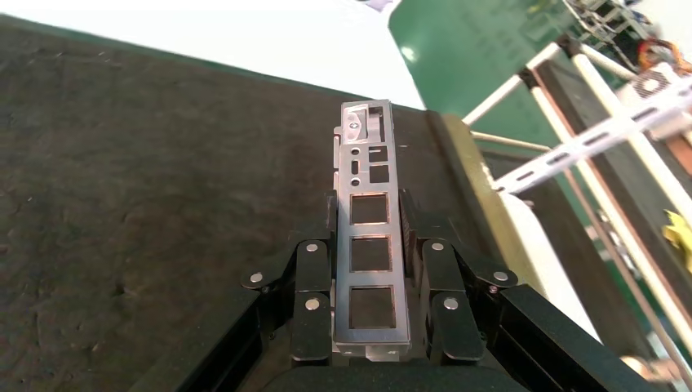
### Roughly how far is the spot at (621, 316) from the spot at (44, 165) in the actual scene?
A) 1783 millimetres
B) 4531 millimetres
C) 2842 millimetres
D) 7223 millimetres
A)

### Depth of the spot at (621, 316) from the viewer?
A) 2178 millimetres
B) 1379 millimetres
B)

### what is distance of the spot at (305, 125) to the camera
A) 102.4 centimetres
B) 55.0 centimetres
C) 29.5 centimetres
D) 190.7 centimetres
C)

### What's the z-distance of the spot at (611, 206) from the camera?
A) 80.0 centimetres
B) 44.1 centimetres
A)

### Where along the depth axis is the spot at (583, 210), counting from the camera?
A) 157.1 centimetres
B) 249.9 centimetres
A)

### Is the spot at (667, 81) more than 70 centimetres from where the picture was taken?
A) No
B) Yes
B)

